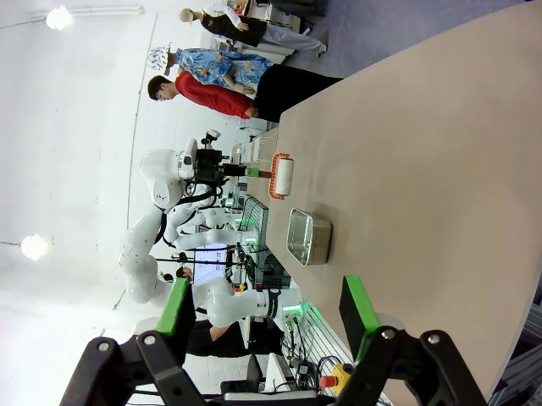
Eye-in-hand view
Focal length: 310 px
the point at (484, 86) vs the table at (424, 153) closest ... point at (484, 86)
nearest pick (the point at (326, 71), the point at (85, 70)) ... point at (326, 71)
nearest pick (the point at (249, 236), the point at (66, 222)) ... point at (249, 236)
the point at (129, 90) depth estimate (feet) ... 12
